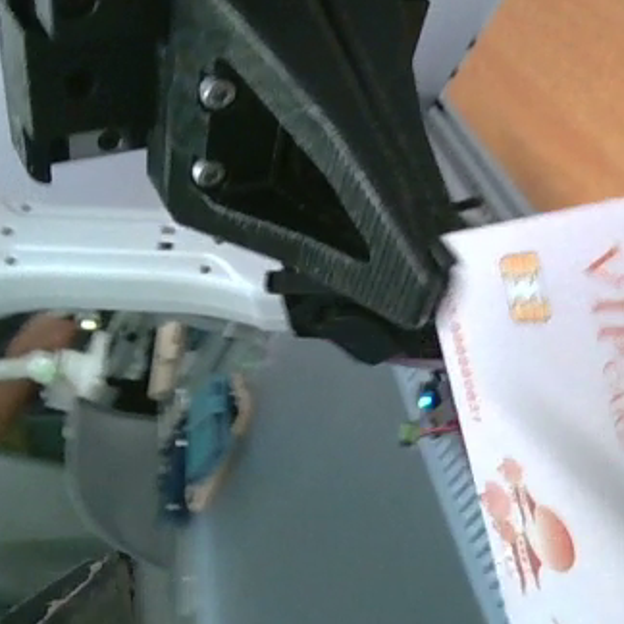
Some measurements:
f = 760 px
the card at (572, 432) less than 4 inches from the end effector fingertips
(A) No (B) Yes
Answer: (B)
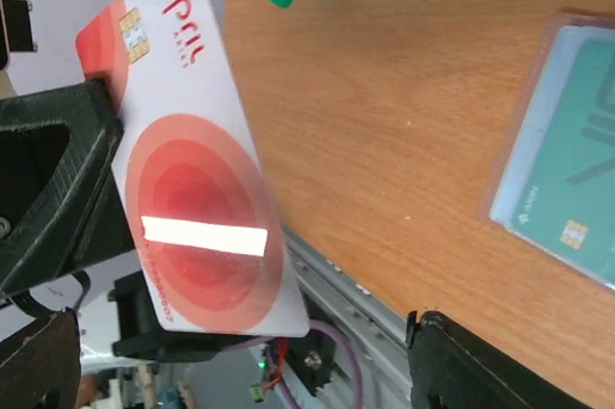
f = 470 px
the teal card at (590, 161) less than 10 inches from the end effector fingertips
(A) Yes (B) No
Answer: (A)
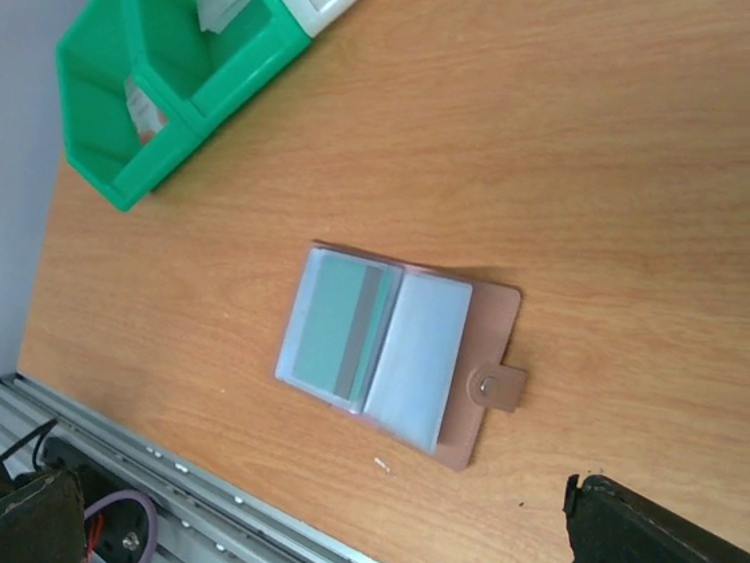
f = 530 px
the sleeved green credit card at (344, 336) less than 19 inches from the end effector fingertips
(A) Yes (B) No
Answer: (A)
